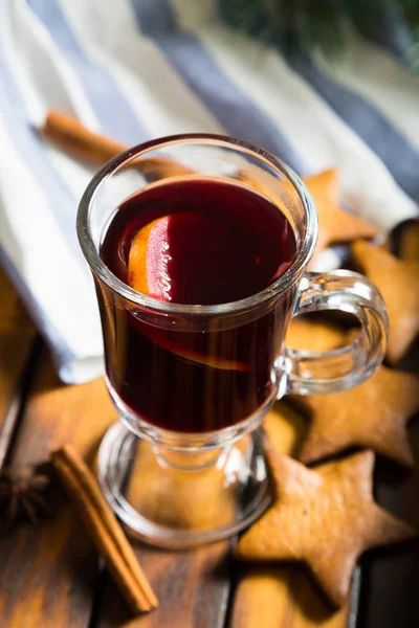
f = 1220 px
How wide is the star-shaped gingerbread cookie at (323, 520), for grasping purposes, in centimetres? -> Something like 6.5 cm.
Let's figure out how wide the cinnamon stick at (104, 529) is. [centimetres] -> 1.1 cm, roughly.
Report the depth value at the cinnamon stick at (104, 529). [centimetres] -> 47.0 cm.
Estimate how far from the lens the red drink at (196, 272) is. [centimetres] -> Roughly 41.8 cm.
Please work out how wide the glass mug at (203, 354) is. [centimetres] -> roughly 9.8 cm
